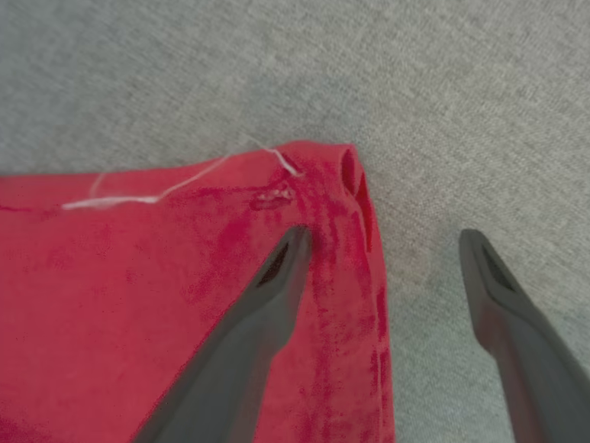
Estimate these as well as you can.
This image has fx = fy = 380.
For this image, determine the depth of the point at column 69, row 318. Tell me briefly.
Looking through the camera, the point at column 69, row 318 is about 12.7 cm away.
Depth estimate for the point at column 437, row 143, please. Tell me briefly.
The distance from the camera to the point at column 437, row 143 is 10.7 cm.
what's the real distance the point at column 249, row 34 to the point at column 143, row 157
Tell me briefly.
The point at column 249, row 34 and the point at column 143, row 157 are 4.7 cm apart.
